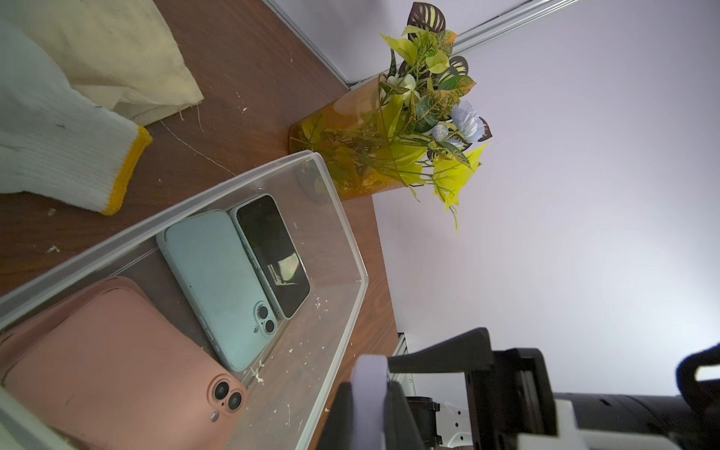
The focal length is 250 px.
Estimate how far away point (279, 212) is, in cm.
34.9
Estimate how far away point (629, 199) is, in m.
0.55
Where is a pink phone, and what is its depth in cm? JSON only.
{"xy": [101, 368], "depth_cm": 16.0}
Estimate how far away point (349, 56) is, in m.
0.62
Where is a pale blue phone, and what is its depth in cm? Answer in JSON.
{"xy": [201, 246], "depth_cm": 23.9}
